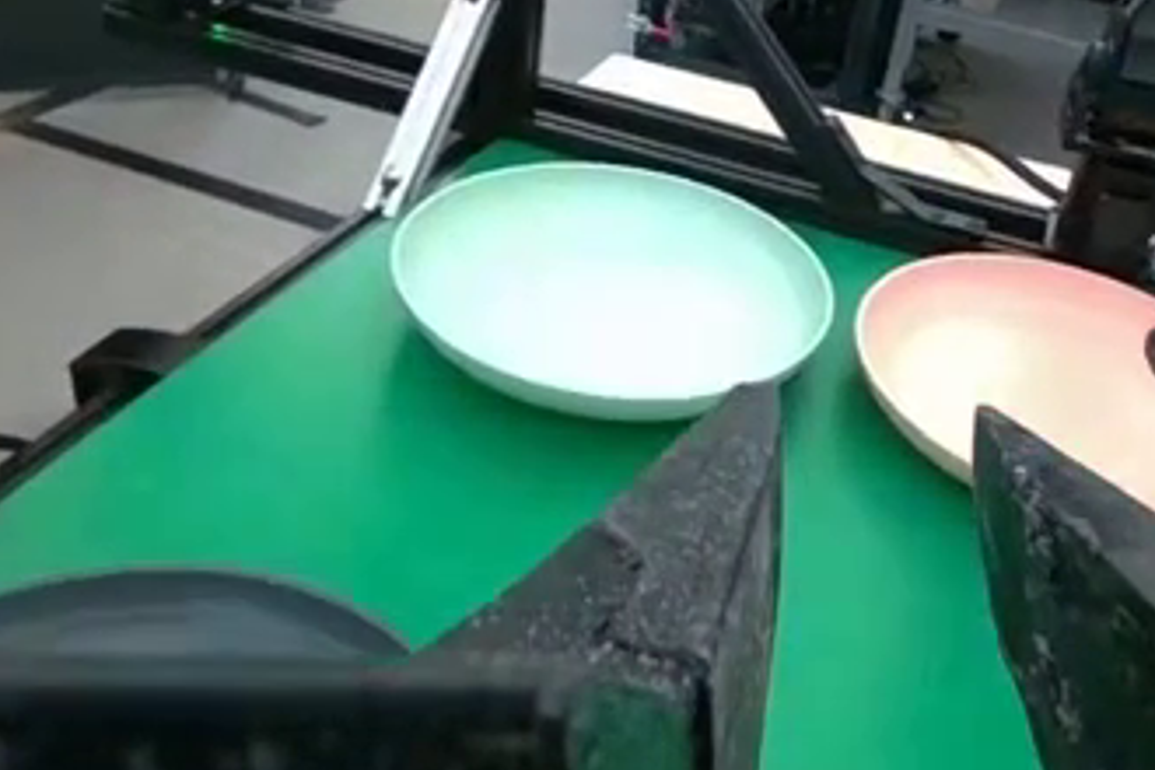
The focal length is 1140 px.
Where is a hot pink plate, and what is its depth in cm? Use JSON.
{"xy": [999, 330], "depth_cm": 53.9}
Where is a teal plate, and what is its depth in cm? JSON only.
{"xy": [600, 281], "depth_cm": 52.6}
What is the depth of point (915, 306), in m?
0.53
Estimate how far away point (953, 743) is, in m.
0.34
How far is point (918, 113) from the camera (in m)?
2.77
